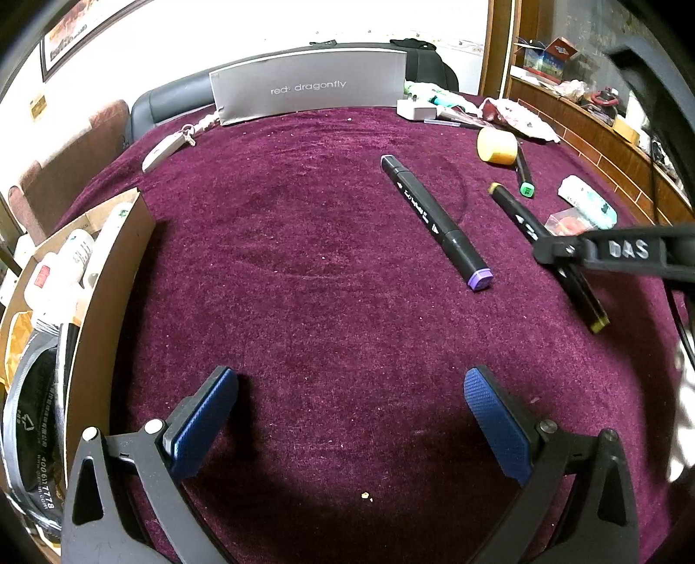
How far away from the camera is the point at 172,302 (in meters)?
0.14

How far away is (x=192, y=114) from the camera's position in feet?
1.35

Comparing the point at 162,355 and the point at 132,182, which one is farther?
the point at 132,182

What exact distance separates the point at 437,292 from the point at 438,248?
34mm

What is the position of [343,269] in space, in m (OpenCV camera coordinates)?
(-0.003, -0.014, 0.149)

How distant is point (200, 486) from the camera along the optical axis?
0.08 meters

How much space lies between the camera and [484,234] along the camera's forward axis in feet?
0.55

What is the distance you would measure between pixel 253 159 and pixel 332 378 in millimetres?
236

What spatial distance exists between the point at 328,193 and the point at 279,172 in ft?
0.20

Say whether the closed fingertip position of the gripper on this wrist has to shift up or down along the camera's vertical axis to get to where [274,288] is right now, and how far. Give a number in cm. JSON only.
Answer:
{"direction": "up", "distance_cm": 3.8}

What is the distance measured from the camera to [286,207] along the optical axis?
7.26 inches

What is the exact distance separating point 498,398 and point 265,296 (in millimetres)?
120

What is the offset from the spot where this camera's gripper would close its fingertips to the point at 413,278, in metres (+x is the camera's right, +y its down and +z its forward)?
(0.036, -0.043, 0.014)

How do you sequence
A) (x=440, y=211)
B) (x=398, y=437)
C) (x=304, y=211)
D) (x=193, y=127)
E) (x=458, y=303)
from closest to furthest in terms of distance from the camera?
(x=398, y=437), (x=458, y=303), (x=440, y=211), (x=304, y=211), (x=193, y=127)

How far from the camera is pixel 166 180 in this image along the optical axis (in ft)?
0.76

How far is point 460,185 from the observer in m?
0.20

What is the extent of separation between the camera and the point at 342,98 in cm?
31.5

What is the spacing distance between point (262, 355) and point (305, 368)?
0.072 feet

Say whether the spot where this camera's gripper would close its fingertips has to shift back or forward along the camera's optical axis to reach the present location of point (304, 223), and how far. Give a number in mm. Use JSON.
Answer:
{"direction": "forward", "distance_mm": 43}

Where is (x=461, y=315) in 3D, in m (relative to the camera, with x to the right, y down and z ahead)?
(0.059, 0.011, 0.130)

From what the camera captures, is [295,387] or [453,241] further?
[453,241]

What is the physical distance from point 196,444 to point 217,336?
0.07 meters

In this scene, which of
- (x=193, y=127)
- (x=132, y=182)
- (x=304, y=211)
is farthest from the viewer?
(x=193, y=127)

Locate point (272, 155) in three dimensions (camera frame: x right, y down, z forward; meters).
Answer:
(-0.079, -0.142, 0.240)

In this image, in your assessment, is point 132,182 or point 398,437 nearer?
point 398,437

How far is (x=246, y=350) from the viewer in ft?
0.39

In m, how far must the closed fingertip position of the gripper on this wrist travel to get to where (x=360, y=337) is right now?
0.02
